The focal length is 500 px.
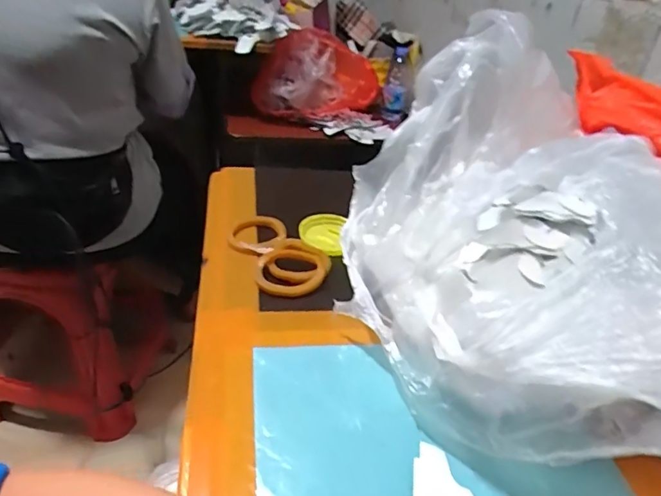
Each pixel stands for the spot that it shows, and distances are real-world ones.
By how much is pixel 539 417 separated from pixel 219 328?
0.24 meters

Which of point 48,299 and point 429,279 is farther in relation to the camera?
point 48,299

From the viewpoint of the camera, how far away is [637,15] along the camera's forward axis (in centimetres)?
73.6

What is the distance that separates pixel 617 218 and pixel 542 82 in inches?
8.10

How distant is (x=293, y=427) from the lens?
340mm

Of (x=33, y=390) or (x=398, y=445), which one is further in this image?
(x=33, y=390)

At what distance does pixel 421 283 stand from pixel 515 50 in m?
0.25

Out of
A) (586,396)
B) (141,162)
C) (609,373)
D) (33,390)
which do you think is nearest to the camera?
(609,373)

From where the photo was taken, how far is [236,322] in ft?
1.35

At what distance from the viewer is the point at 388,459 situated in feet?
1.06

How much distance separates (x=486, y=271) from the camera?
1.346 ft

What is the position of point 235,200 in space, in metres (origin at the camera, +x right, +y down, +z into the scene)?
(-0.108, -0.053, 0.560)

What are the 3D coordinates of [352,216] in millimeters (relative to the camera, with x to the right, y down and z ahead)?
(20, -30, 464)

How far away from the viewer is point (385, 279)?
0.40m

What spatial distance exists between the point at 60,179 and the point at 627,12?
2.941 ft

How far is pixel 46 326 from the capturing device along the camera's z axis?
4.170ft

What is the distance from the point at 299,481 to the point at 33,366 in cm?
119.7

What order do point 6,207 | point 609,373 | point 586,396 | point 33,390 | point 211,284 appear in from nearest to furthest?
point 609,373 < point 586,396 < point 211,284 < point 6,207 < point 33,390

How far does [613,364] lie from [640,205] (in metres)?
0.11

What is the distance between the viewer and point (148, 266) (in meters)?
1.03

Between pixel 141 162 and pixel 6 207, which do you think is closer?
pixel 6 207

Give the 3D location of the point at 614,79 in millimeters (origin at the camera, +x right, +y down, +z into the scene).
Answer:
(319, -189, 558)

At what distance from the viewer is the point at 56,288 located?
35.70 inches
